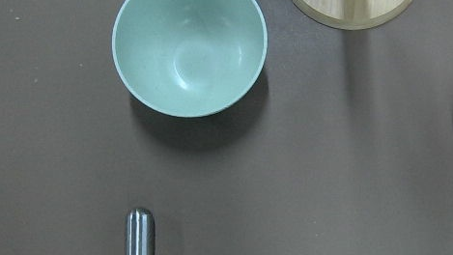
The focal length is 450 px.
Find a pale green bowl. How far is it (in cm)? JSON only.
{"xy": [190, 29], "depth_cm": 43.6}
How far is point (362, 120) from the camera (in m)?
0.438
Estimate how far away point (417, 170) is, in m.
0.433
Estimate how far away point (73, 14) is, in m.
0.447
